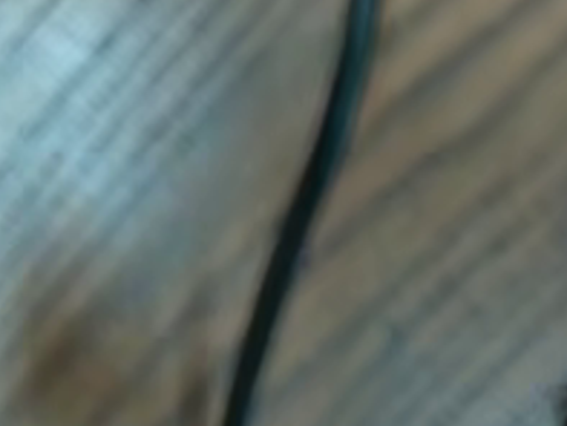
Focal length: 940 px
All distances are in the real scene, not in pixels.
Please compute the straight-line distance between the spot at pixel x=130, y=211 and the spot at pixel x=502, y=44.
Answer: 7.1 centimetres.
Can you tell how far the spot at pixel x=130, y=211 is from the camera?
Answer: 16.3 centimetres.
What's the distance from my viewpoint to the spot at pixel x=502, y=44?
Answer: 16.4 centimetres.
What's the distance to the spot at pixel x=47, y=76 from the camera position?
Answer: 15.9 centimetres.
